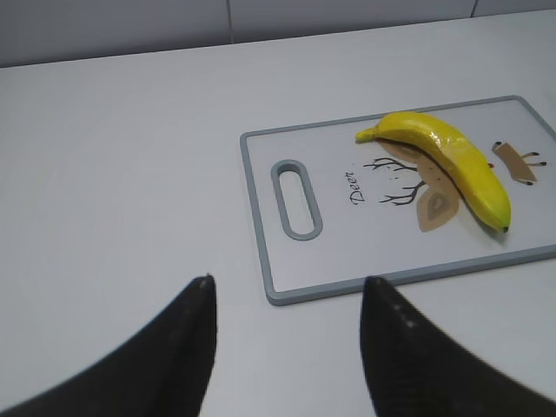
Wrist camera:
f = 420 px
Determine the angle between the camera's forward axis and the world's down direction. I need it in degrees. 39
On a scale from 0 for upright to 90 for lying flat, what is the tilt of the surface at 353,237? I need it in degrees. 90
